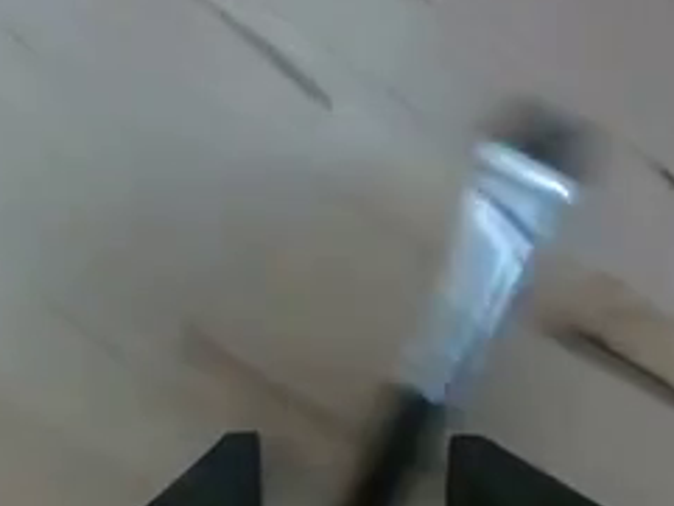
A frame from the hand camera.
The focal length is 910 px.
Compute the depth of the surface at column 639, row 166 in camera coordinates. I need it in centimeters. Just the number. 10.8
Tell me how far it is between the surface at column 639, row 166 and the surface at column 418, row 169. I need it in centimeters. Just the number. 2.6
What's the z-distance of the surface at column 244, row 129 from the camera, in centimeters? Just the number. 10.5
